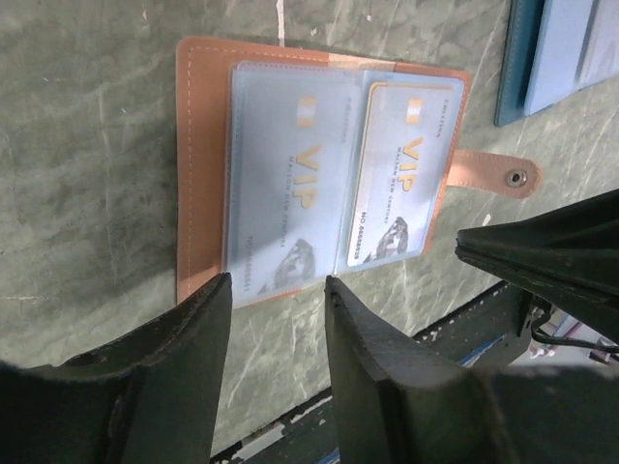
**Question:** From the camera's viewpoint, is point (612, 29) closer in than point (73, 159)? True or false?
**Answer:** False.

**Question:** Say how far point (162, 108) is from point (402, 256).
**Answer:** 0.149 meters.

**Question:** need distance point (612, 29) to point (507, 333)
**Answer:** 0.268 meters.

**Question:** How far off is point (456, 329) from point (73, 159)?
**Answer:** 0.306 meters.

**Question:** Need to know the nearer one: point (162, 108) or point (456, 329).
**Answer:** Point (162, 108).

